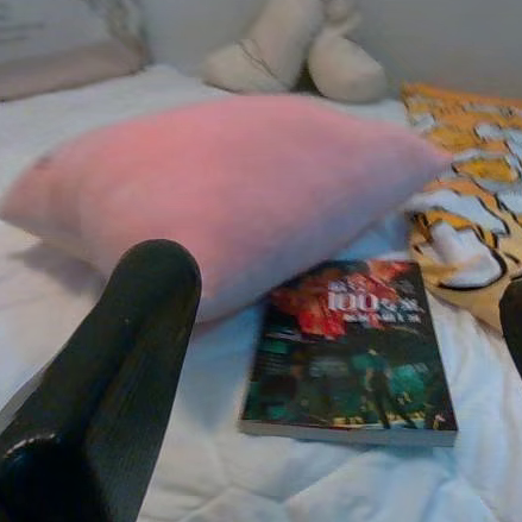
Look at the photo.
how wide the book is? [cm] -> roughly 14 centimetres
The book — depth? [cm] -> roughly 35 centimetres
